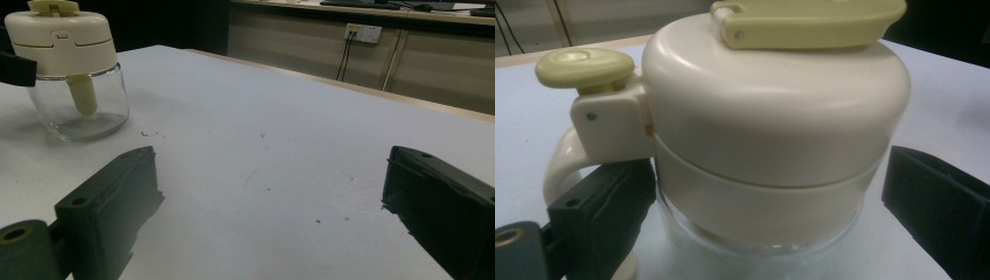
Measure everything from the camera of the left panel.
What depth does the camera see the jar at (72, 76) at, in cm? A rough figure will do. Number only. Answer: 23
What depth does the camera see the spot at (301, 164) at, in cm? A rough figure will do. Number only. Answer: 24
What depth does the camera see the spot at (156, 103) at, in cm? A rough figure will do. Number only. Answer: 35
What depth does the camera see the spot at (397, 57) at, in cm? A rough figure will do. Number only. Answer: 129
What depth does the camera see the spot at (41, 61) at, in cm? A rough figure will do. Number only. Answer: 21
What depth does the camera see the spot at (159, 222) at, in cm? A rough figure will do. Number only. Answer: 18
